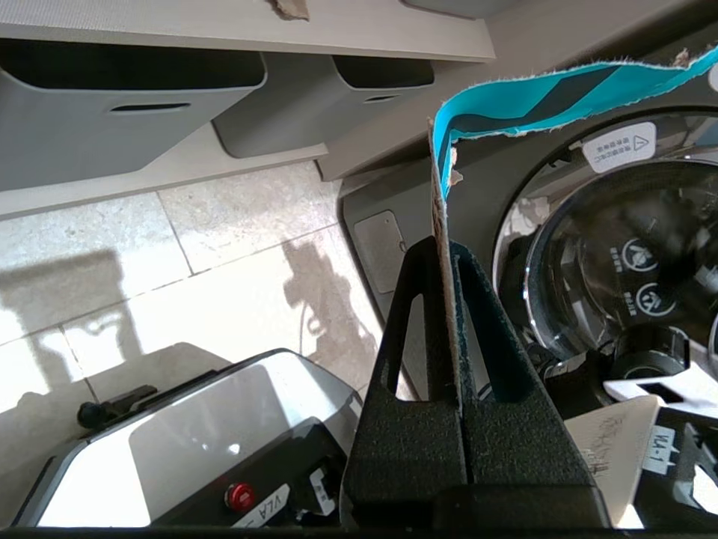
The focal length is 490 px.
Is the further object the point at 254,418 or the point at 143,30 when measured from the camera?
the point at 254,418

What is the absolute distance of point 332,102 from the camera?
69.7cm

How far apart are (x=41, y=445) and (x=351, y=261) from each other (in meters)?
0.637

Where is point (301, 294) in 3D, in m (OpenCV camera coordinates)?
(-0.111, 0.049, 0.964)

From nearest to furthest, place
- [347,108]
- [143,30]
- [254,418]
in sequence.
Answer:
[143,30]
[254,418]
[347,108]

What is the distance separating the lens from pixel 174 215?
816mm

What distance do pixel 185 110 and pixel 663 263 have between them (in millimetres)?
672

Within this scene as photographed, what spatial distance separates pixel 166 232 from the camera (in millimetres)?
800

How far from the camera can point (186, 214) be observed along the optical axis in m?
0.832

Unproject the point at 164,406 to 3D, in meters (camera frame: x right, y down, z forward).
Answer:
(-0.188, 0.134, 0.486)

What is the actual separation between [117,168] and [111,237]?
4.34 inches

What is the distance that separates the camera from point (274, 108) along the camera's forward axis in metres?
0.736

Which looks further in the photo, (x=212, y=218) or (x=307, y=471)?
(x=212, y=218)

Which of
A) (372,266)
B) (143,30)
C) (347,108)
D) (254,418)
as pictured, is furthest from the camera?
(372,266)

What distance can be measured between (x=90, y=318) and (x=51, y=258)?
3.67 inches

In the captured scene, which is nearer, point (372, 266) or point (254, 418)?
point (254, 418)

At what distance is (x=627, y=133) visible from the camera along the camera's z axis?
0.660 metres

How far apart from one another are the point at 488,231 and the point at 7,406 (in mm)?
728

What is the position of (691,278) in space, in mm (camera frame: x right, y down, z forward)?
(478, 13, 662)

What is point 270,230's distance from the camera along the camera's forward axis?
0.948m

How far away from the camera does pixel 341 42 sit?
50.4 centimetres

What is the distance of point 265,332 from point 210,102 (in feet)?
1.480

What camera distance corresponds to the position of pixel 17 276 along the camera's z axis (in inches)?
25.52
